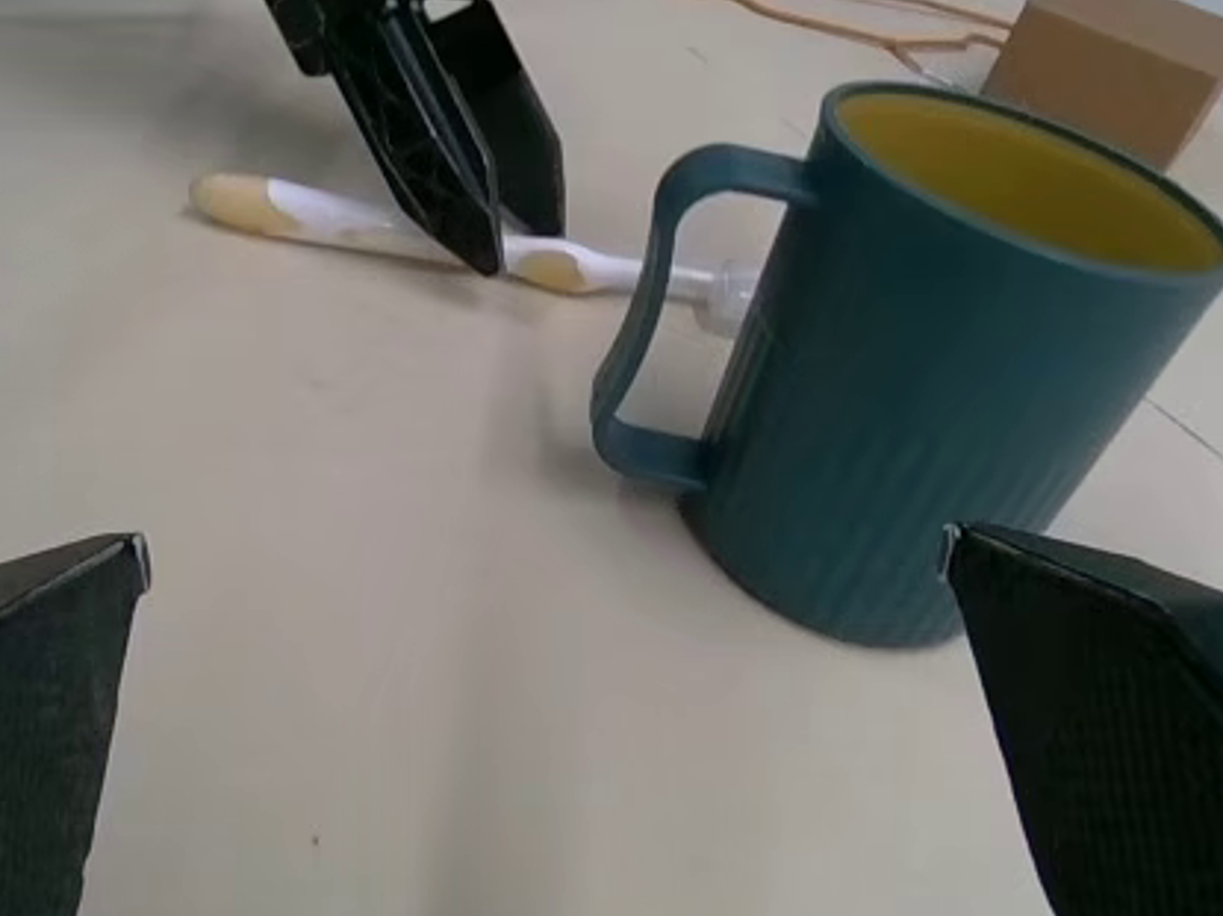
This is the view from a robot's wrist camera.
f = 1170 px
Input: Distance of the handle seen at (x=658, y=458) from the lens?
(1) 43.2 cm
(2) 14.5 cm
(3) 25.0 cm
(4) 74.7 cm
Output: 3
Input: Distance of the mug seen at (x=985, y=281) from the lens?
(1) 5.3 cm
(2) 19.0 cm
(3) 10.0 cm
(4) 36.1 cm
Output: 2
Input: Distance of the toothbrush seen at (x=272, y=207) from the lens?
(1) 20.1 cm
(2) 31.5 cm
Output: 2
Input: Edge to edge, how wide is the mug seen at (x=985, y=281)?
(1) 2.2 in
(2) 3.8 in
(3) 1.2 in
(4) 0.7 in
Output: 2
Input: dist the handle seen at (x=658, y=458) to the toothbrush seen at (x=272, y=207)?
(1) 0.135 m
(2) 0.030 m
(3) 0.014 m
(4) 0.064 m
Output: 1
